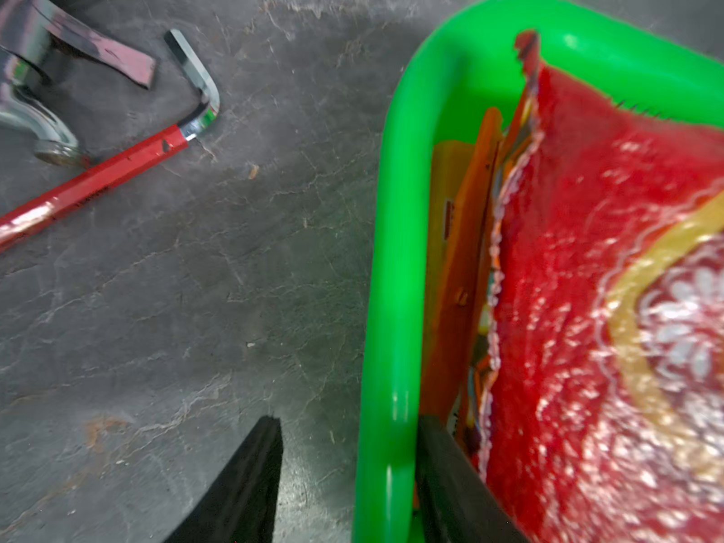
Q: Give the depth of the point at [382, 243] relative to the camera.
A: 8.8 cm.
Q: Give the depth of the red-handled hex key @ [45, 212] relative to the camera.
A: 12.8 cm.
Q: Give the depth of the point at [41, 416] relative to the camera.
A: 13.0 cm.
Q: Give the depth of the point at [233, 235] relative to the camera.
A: 16.2 cm.
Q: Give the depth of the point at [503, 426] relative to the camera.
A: 8.4 cm.
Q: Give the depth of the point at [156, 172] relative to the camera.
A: 15.2 cm.
